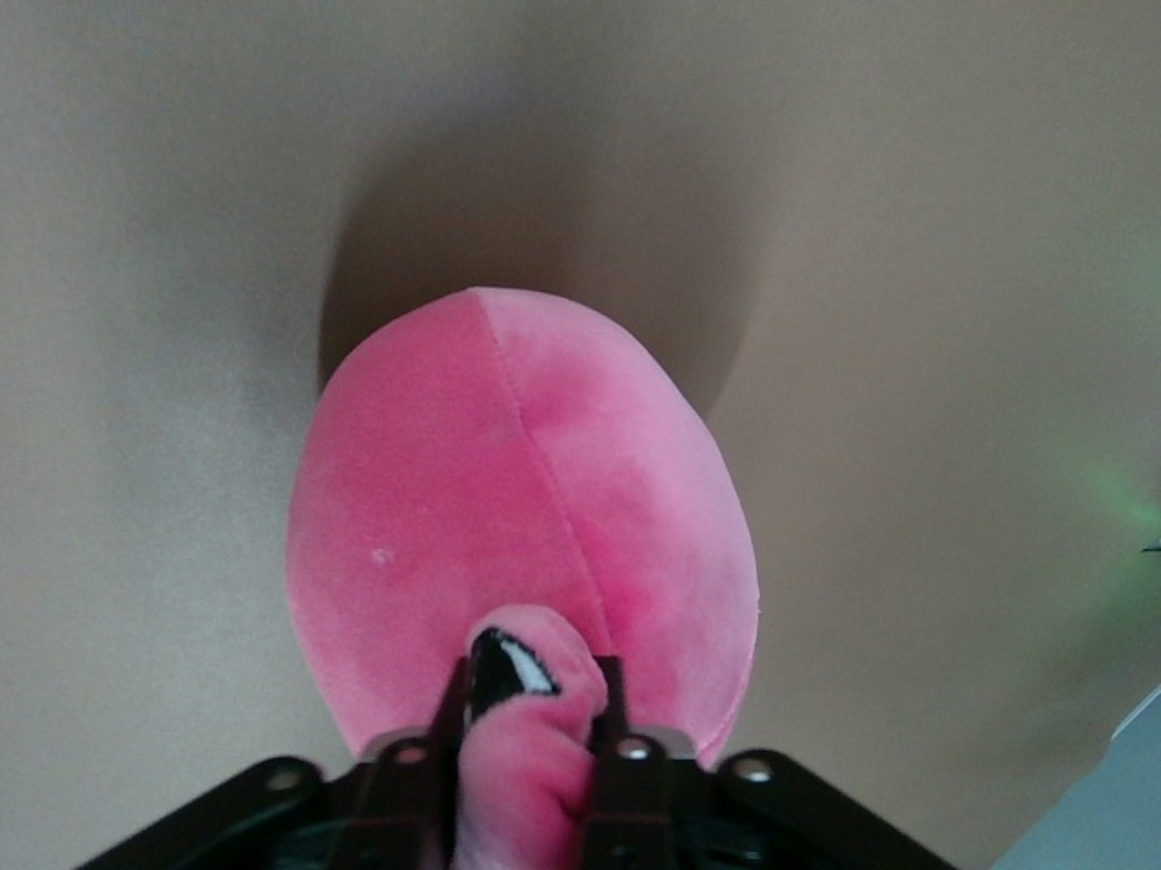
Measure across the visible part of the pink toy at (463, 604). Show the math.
Physical size: about 12.2 cm
Edge pixels: (328, 704), (704, 428)
Size in pixels = sqrt((704 - 328)^2 + (704 - 428)^2) = 466 px
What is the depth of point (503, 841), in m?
0.106
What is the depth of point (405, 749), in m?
0.118
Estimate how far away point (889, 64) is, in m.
0.238
